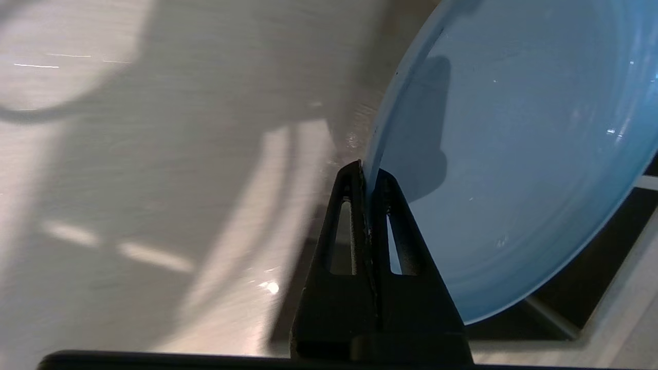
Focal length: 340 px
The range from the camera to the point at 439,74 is 139 millimetres.
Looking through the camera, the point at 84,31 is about 158 millimetres away.
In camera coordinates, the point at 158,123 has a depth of 184 millimetres.
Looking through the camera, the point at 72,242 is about 188 millimetres away.
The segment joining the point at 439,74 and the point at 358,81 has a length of 93 millimetres.
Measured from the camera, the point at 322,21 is 201 millimetres away.
